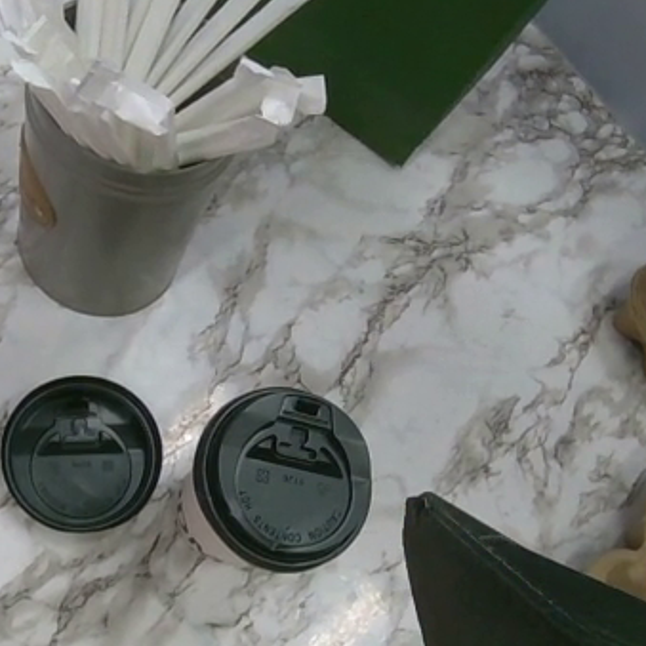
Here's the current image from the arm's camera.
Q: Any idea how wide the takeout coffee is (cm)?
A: 8.6cm
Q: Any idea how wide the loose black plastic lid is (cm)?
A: 9.1cm
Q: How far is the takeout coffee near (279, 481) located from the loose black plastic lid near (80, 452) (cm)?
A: 14.4cm
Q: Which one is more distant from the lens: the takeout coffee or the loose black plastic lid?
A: the loose black plastic lid
